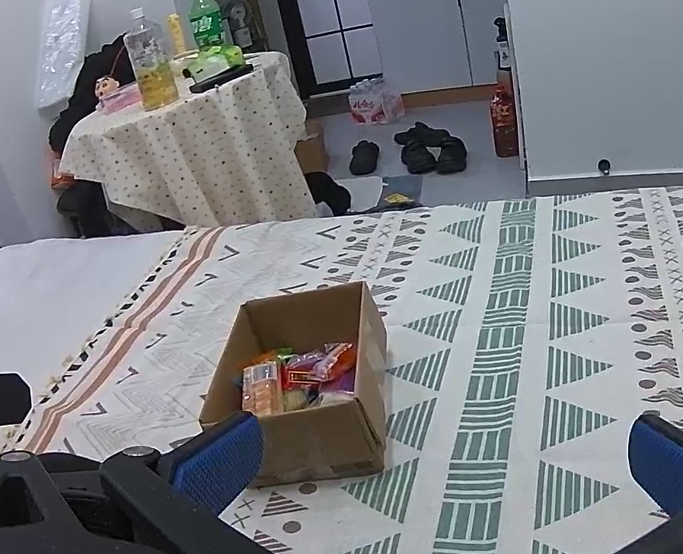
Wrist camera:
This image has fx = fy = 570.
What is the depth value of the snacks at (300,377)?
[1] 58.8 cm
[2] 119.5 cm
[1] 58.8 cm
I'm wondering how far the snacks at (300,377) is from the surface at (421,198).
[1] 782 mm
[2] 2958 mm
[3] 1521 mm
[3] 1521 mm
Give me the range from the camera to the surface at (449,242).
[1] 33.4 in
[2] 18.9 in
[1] 33.4 in
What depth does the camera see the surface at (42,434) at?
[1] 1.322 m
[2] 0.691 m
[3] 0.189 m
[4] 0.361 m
[2] 0.691 m
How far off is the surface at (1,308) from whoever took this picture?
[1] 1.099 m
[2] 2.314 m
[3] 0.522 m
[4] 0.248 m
[1] 1.099 m
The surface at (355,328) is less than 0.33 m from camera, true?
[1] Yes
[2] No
[2] No
